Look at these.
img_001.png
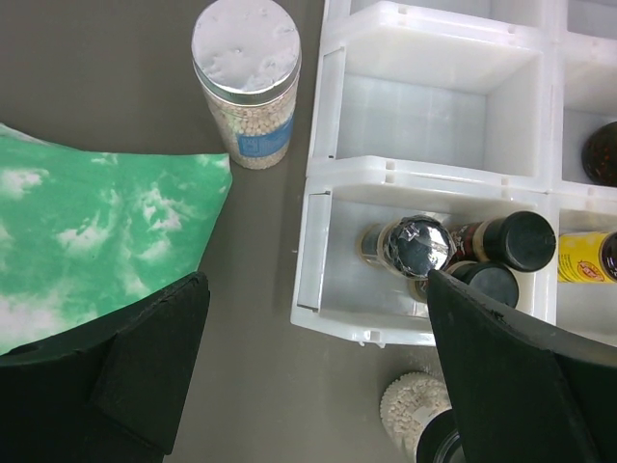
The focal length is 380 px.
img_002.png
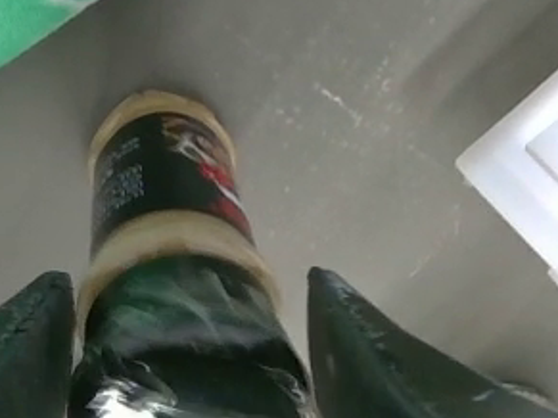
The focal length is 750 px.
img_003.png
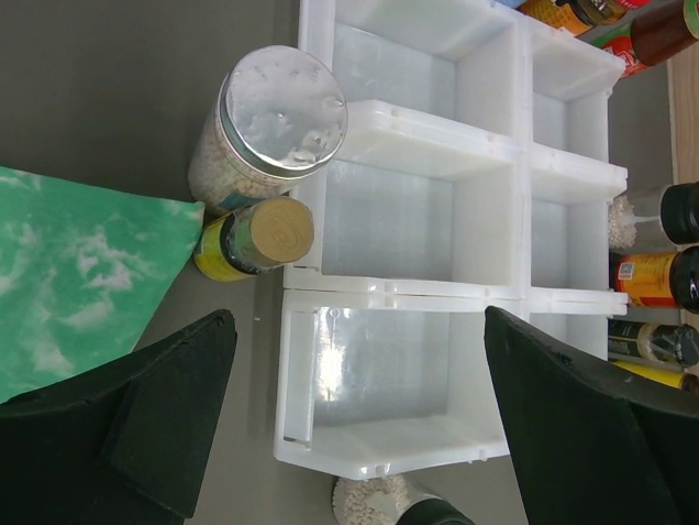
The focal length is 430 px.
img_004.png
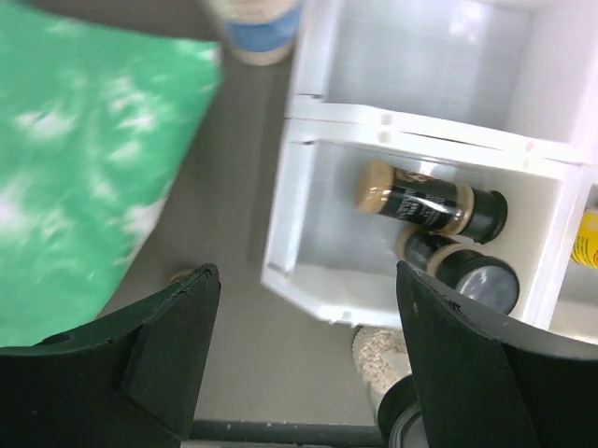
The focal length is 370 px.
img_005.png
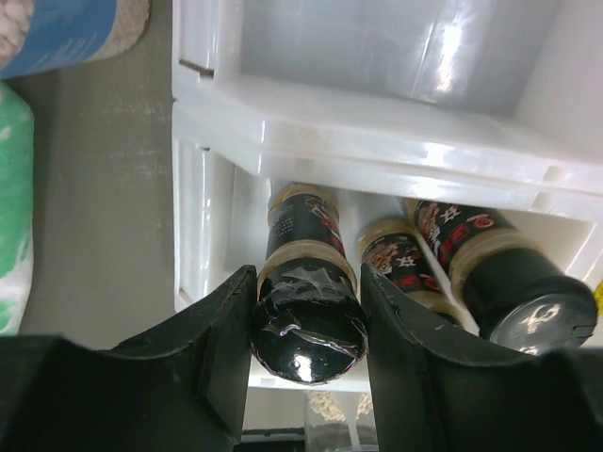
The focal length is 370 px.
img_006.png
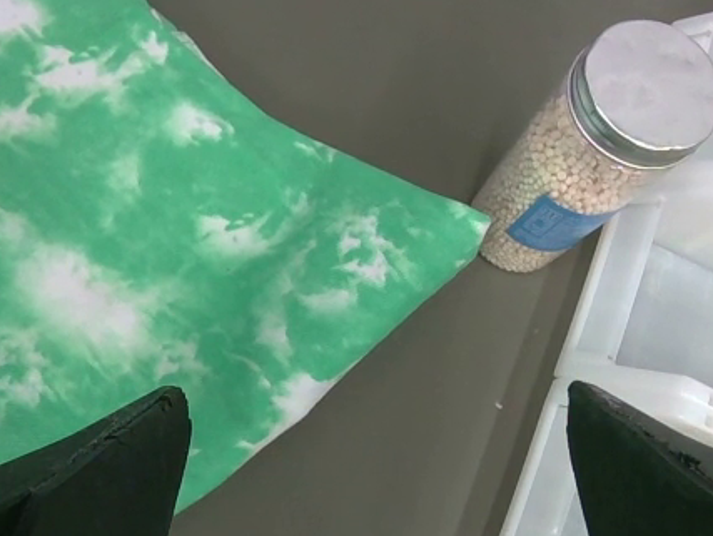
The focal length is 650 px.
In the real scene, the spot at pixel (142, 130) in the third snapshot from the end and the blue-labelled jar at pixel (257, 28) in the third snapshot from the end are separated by 98 mm, point to point.
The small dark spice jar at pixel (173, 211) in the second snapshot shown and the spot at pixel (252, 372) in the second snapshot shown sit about 40 mm from each other.
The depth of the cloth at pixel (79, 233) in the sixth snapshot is 321 mm.
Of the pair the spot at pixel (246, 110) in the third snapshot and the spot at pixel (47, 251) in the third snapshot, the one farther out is the spot at pixel (47, 251) in the third snapshot.
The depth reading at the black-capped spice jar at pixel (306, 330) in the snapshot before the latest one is 118 mm.
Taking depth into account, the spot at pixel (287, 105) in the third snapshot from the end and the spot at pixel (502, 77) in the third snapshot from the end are 168 mm apart.
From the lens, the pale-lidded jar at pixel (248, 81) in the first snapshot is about 192 mm away.
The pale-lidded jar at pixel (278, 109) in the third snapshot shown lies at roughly 187 mm from the camera.
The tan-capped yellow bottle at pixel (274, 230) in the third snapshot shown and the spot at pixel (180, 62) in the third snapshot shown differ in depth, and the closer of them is the tan-capped yellow bottle at pixel (274, 230) in the third snapshot shown.
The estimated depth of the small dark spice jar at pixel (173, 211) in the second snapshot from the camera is 143 mm.
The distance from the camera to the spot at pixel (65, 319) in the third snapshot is 241 mm.
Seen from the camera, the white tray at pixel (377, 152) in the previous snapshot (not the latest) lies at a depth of 123 mm.
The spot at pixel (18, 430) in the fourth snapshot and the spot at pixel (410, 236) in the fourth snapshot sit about 260 mm from each other.
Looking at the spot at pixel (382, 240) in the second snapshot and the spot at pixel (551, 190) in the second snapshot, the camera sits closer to the spot at pixel (551, 190) in the second snapshot.
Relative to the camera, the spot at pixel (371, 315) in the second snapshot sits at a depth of 119 mm.
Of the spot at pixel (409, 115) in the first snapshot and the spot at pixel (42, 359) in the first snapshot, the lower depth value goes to the spot at pixel (42, 359) in the first snapshot.
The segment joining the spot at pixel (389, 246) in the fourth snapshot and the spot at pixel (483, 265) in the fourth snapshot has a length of 108 mm.
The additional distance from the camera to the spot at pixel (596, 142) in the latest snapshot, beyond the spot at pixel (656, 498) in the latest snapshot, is 151 mm.
